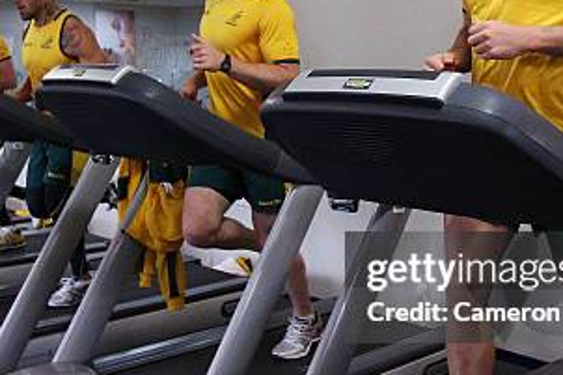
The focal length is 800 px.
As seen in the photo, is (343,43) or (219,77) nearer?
(219,77)

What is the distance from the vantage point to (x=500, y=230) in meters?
1.92

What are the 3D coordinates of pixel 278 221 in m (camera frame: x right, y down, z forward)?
(-0.01, 0.09, 2.07)

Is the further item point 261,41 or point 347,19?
point 347,19

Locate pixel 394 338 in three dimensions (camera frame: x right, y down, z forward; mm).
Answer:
(423, 568, 3061)

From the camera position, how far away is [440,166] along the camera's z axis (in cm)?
136

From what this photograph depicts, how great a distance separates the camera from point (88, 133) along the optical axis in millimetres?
2149

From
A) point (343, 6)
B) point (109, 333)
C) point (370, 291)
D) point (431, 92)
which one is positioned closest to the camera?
point (431, 92)

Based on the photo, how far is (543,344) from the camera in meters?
3.31

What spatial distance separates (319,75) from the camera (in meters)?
1.38

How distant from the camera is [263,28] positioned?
2.65 m

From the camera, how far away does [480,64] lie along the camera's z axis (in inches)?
81.7

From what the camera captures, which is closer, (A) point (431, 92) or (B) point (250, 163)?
(A) point (431, 92)

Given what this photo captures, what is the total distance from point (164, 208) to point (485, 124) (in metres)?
1.46

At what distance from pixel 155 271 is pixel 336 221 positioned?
154cm

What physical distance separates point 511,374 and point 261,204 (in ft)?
4.14

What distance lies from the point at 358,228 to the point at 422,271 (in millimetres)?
353

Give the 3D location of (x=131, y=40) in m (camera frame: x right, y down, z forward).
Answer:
(-1.11, -1.09, 5.82)

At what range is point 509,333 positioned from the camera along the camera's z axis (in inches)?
134

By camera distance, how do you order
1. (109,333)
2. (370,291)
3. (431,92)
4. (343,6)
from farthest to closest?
(343,6), (109,333), (370,291), (431,92)

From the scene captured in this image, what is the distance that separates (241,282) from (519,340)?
123 cm

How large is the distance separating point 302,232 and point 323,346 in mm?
328

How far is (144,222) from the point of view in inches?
98.0
